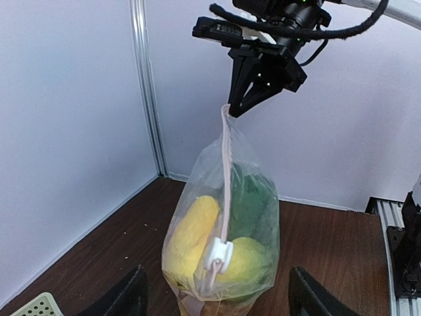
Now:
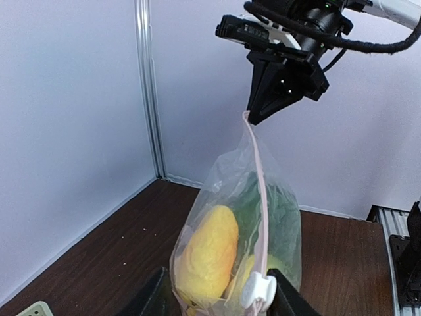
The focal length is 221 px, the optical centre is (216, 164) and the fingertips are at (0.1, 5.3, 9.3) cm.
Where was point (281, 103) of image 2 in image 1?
[261, 96]
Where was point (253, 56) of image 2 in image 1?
[234, 53]
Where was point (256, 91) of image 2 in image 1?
[236, 86]
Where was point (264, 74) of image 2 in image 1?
[241, 69]
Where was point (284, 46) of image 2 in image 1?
[260, 41]
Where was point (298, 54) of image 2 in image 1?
[274, 48]
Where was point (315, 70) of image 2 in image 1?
[289, 63]
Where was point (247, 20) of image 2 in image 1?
[219, 20]
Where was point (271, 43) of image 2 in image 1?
[247, 39]
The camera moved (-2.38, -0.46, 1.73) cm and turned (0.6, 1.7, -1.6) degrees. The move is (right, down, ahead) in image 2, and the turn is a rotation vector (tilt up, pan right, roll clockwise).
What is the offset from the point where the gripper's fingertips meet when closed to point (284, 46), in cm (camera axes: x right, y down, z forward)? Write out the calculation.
Same point in image 1: (260, 41)
Lens distortion: too large to triangulate
Depth ≈ 23.0 cm
Right of the camera ≈ 8.2 cm
Down from the camera ≈ -14.1 cm
Offset = (right, down, depth) − fingertips = (8.2, -14.1, 23.0) − (0.1, 5.3, 9.3) = (8.1, -19.4, 13.7) cm
Between the fingers? no
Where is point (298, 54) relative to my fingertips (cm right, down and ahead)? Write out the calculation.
Same point in image 1: (274, 48)
Lens distortion: too large to triangulate
Depth ≈ 21.6 cm
Right of the camera ≈ 9.3 cm
Down from the camera ≈ -12.3 cm
Offset = (right, down, depth) − fingertips = (9.3, -12.3, 21.6) − (0.1, 5.3, 9.3) = (9.2, -17.6, 12.3) cm
Between the fingers? no
